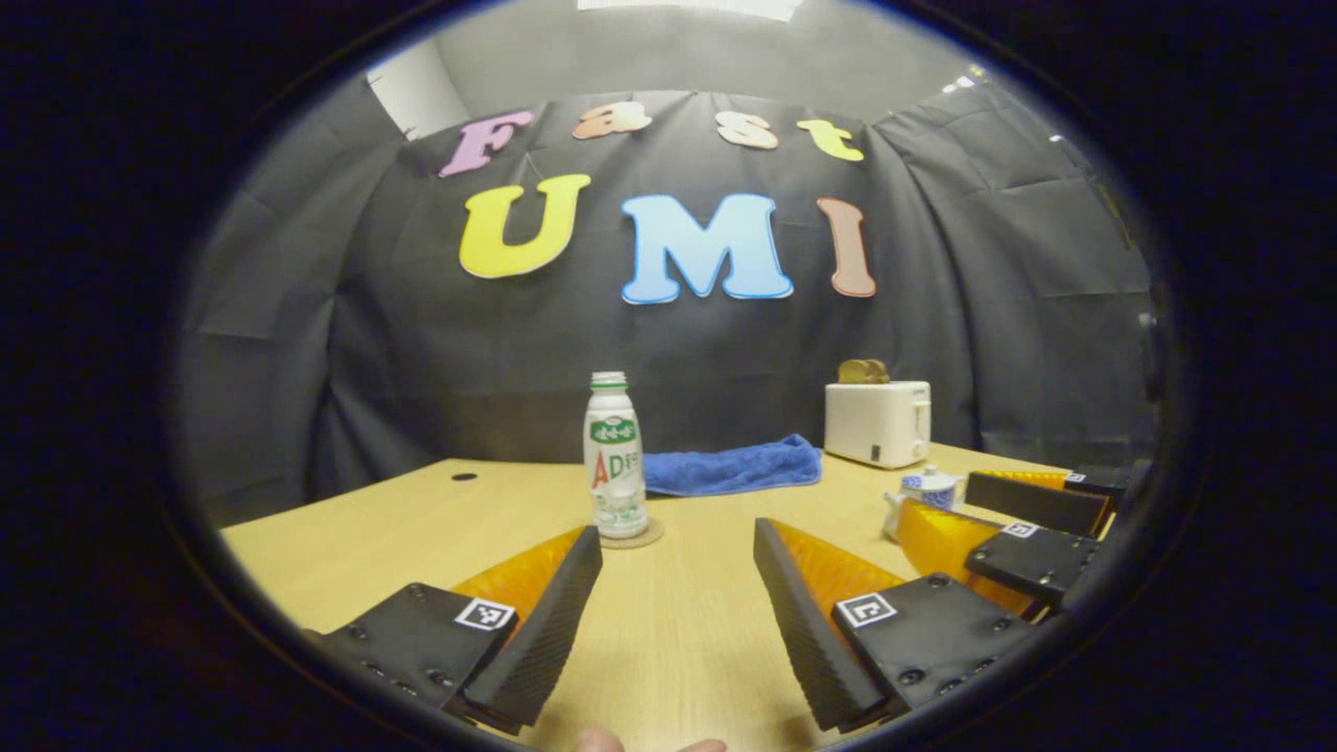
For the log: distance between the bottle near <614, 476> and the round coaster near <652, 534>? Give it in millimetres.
96
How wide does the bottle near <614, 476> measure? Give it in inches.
2.4
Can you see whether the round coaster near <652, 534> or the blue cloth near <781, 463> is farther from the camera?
blue cloth
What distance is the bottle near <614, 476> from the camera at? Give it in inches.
12.9
